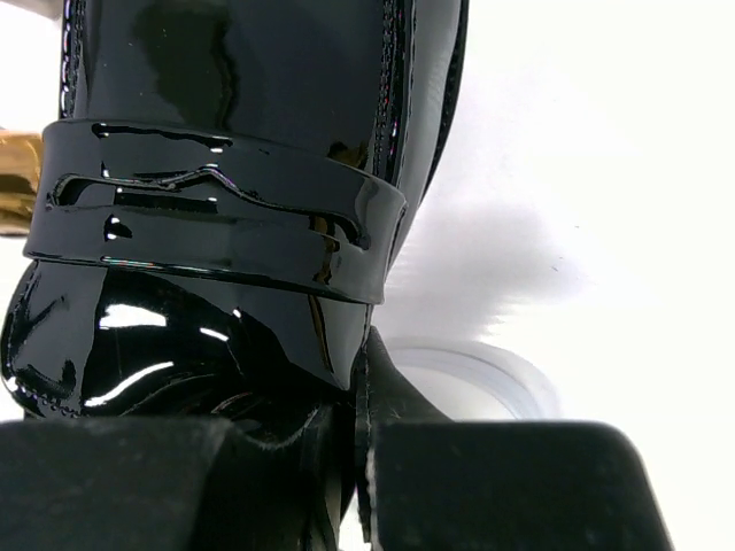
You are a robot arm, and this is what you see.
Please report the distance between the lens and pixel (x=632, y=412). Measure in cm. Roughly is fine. 22 cm.
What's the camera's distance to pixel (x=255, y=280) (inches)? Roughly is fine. 3 in.
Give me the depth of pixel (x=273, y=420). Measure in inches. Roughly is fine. 3 in.
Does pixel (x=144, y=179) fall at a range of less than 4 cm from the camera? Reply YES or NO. NO.
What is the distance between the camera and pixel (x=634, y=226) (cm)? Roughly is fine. 21 cm.
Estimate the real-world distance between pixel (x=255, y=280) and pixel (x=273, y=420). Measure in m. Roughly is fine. 0.03 m.
